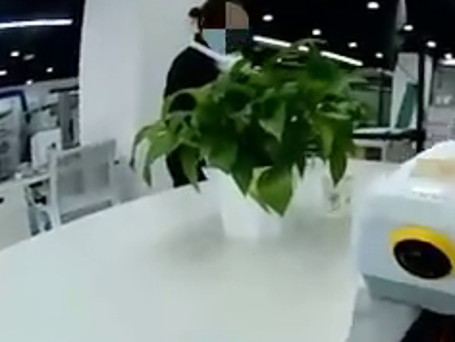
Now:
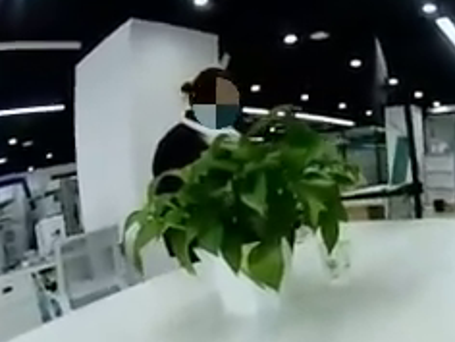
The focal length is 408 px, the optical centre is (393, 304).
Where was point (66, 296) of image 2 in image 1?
[57, 209]
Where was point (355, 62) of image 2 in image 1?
[373, 5]
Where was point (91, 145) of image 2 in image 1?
[96, 63]
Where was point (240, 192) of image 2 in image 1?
[258, 116]
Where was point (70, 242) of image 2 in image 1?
[66, 156]
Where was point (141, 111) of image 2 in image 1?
[151, 31]
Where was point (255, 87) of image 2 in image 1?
[267, 17]
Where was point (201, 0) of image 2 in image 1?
out of view
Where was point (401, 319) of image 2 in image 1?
hidden
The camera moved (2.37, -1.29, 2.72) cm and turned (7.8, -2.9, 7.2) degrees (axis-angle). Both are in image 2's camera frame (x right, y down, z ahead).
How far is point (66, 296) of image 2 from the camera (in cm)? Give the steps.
Same point in image 1: (57, 209)
Lens distortion: too large to triangulate
Depth by eye ≈ 183.5 cm
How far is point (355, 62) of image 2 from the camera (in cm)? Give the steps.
Same point in image 1: (373, 5)
Lens distortion: too large to triangulate
Depth by eye ≈ 449.0 cm
